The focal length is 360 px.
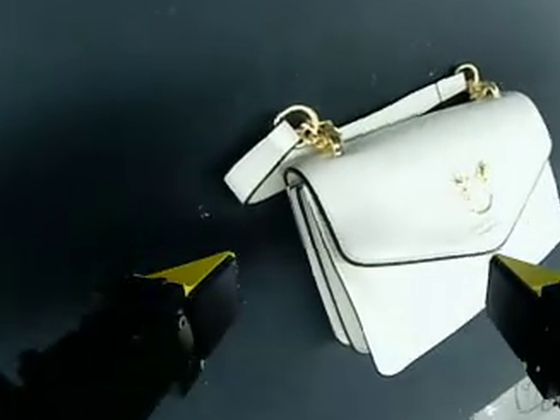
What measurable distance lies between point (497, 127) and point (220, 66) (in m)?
0.197

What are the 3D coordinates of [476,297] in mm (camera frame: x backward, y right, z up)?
(-217, 129, -65)

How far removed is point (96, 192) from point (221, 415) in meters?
0.174

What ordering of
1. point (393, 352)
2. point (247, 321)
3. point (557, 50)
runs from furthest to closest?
point (557, 50) → point (247, 321) → point (393, 352)

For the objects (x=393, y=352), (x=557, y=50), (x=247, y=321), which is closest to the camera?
(x=393, y=352)

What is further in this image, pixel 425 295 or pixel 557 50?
pixel 557 50

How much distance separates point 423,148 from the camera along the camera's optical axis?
20.8 cm

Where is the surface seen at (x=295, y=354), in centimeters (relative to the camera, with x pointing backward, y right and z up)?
(-24.7, 0.6, -10.4)

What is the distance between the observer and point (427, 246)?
20.4 centimetres

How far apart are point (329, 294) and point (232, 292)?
12.1 centimetres

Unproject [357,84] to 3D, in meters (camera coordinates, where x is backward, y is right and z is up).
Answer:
(-0.241, 0.053, 0.088)

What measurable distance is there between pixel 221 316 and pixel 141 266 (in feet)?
0.420

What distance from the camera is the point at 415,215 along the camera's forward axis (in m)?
0.202

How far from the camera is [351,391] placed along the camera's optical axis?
263 millimetres

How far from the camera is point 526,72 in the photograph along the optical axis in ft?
0.938

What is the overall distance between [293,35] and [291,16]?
0.015 metres

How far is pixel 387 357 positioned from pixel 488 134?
0.539 ft

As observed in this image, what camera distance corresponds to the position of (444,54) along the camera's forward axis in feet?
0.848

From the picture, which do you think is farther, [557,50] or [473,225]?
[557,50]

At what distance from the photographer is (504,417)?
4.701ft

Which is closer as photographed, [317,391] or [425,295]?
[425,295]

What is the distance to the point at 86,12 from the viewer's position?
0.626 ft

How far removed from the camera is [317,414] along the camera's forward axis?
25.8 centimetres
